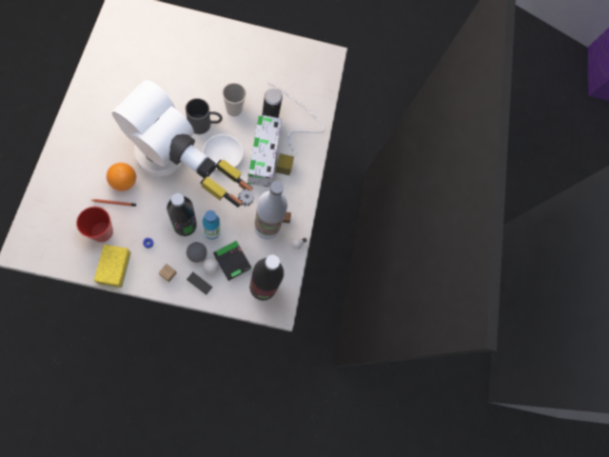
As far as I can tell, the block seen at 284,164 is 1.4 m from the camera.
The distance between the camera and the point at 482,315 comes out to 0.9 m.
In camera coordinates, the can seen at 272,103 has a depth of 1.3 m.
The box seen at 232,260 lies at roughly 1.3 m from the camera.
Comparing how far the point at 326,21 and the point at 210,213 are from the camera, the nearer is the point at 210,213.
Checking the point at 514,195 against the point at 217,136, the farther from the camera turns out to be the point at 514,195.
